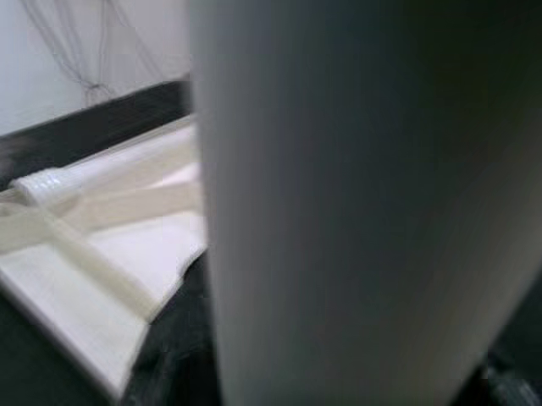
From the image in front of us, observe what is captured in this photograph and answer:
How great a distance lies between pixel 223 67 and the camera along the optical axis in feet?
0.144

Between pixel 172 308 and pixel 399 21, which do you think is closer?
pixel 399 21

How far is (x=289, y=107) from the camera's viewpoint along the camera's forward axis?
0.042 metres

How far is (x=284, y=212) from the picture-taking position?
0.048 metres

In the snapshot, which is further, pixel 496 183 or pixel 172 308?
pixel 172 308

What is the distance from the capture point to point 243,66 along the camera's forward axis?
4.2cm

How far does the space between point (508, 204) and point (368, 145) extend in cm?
2.1

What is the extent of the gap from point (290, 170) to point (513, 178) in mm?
28

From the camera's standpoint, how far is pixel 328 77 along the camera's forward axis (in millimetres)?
39

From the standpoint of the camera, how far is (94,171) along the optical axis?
343mm

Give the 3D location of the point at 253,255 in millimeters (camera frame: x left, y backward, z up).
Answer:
(3, -53, -9)

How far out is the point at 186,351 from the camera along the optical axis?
0.061 metres

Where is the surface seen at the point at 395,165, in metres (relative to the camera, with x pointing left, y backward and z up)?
(-0.015, -0.041, 0.004)

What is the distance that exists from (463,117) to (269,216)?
0.089ft

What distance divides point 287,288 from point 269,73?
3.2 centimetres

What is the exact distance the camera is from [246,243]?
0.053 metres

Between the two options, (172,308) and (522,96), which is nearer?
(522,96)

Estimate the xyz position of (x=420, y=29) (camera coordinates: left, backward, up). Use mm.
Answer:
(-15, -35, 17)

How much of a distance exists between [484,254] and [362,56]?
0.107ft

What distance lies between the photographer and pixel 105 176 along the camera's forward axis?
1.139 ft
